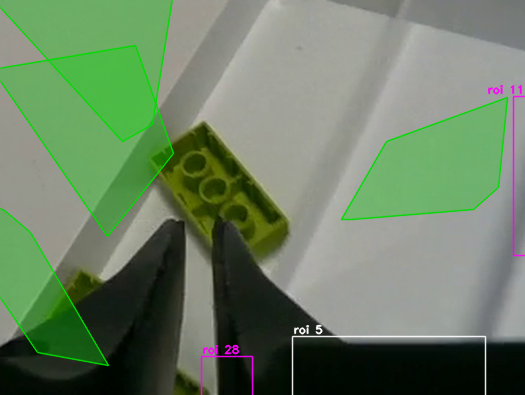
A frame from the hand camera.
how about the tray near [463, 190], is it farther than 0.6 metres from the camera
No
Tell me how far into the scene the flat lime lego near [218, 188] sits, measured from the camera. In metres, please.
I'd estimate 0.277 metres.
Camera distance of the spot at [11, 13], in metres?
I'd estimate 0.371 metres.
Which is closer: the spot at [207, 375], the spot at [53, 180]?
The spot at [207, 375] sits closer.
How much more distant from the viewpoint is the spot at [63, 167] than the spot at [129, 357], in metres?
0.236 metres farther.
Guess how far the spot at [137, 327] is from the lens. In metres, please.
0.086 metres or so.
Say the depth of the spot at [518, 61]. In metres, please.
Maybe 0.308 metres.
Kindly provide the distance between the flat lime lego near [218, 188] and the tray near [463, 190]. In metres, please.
About 0.108 metres.
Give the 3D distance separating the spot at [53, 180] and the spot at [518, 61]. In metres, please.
0.238 metres
